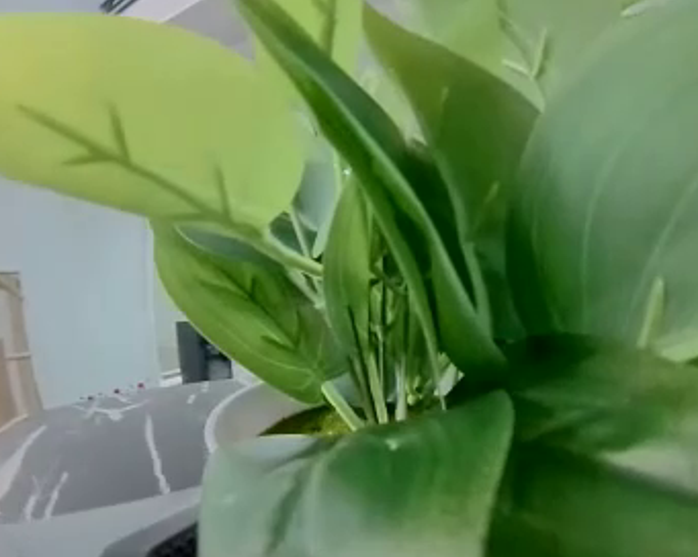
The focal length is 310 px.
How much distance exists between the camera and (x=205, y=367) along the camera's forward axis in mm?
2944

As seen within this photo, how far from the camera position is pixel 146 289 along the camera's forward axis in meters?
2.97

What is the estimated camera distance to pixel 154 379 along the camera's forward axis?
289.7cm

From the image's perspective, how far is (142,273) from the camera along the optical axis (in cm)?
294.3

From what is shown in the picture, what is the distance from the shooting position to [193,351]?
2.98 m
